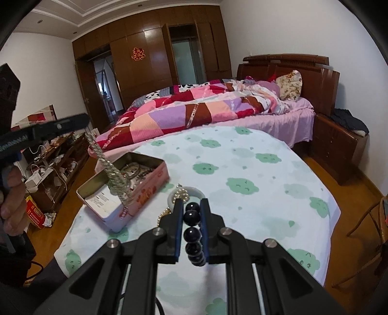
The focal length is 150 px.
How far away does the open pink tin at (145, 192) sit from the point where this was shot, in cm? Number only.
30.0
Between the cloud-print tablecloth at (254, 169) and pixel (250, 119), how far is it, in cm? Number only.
80.5
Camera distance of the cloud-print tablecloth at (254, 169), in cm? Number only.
32.5
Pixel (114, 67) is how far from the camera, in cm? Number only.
242.3
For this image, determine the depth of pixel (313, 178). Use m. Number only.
0.249
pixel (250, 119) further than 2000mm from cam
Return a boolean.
False
